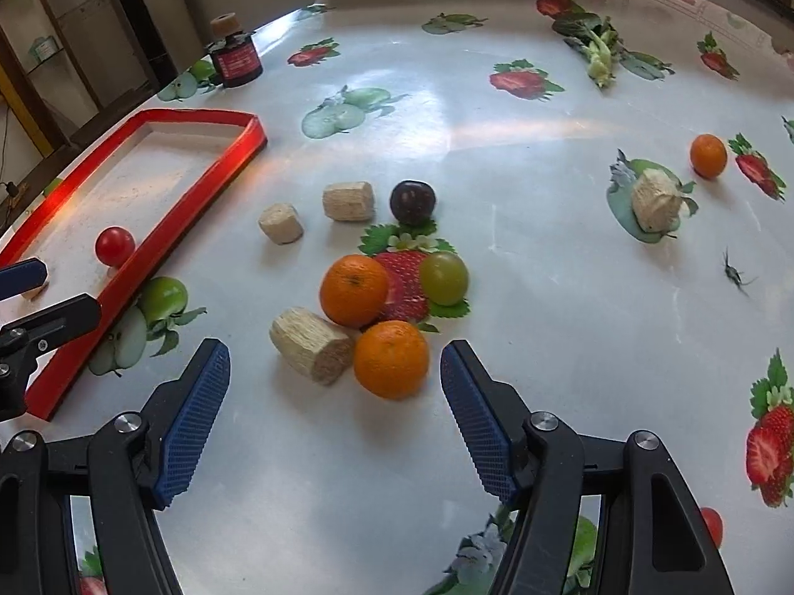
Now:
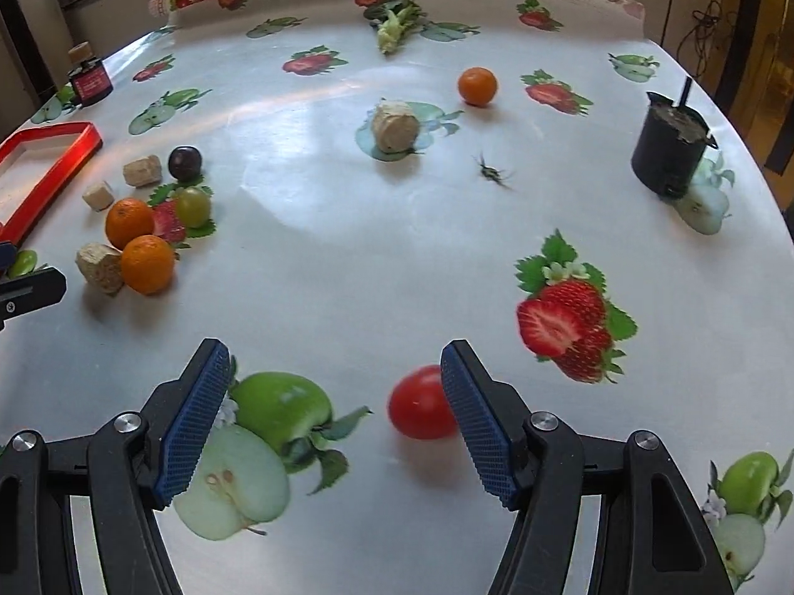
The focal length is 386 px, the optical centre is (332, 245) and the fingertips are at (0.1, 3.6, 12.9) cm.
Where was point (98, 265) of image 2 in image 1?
[318, 354]
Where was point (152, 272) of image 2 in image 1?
[410, 381]
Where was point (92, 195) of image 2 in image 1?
[275, 225]
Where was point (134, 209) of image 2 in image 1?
[371, 278]
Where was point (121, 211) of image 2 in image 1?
[353, 280]
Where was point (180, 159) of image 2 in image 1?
[410, 198]
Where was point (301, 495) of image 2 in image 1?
out of view
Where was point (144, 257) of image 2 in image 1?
[402, 361]
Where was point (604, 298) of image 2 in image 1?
out of view
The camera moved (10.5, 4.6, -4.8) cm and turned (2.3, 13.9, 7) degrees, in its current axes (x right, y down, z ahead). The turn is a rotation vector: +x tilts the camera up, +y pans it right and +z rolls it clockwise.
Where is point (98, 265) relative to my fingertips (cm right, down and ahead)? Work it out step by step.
Same point in image 1: (318, 354)
Lens distortion: too large to triangulate
Depth ≈ 20.7 cm
Right of the camera ≈ -14.5 cm
Down from the camera ≈ 1.3 cm
From the fingertips = (right, down, depth) - fingertips = (-14.5, 1.3, 20.7) - (0.1, 3.6, 12.9) = (-14.6, -2.3, 7.8) cm
Between the fingers? no
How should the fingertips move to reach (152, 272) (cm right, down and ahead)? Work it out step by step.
Same point in image 1: (410, 381)
Lens distortion: too large to triangulate
Depth ≈ 20.6 cm
Right of the camera ≈ -10.4 cm
Down from the camera ≈ 1.6 cm
From the fingertips = (right, down, depth) - fingertips = (-10.4, 1.6, 20.6) - (0.1, 3.6, 12.9) = (-10.5, -2.0, 7.7) cm
Between the fingers? no
